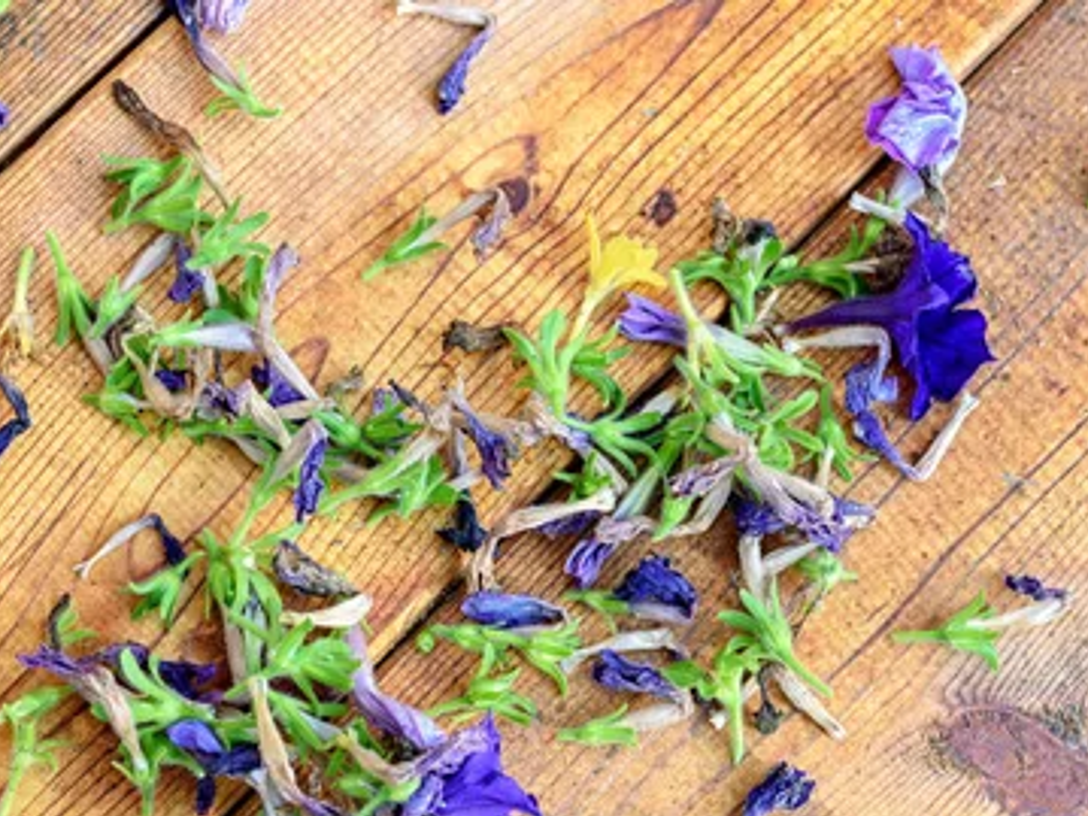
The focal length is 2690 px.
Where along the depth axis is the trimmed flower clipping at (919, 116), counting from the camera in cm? 71.6 centimeters
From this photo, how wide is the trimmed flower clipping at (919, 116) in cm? 2.5 centimeters
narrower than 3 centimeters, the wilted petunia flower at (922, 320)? no
